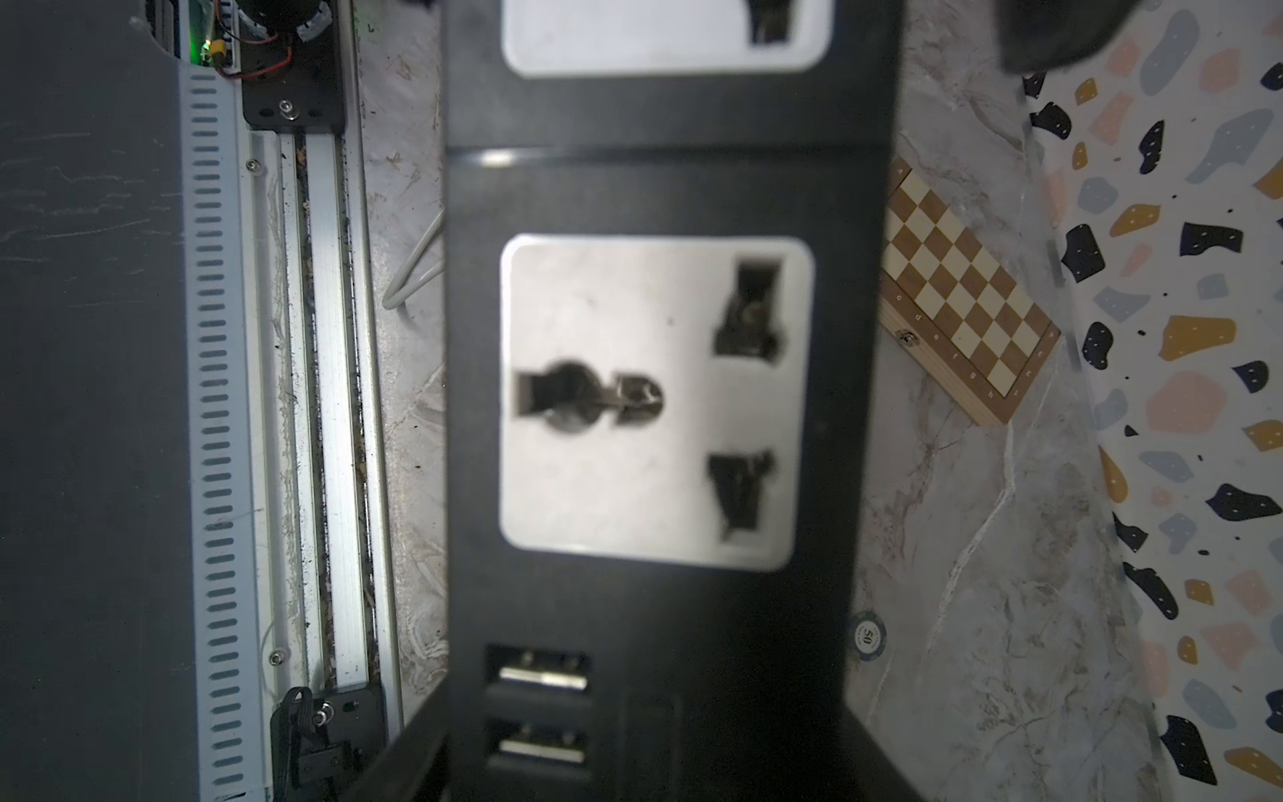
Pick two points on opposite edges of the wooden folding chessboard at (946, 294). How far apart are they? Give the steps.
Real size: about 12.8 cm
Endpoints: (899, 339), (989, 254)
Apparent size = sqrt((989 - 899)^2 + (339 - 254)^2) = 124 px
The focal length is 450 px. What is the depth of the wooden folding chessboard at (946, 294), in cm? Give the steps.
Distance from the camera = focal length * real size / apparent size = 450 * 12.8 / 124 = 46.5 cm
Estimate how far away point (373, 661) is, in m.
0.340
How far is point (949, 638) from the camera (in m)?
0.430
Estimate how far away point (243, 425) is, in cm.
34.1
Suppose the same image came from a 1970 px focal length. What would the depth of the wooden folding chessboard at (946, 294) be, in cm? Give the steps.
Distance from the camera = focal length * real size / apparent size = 1970 * 12.8 / 124 = 203.4 cm
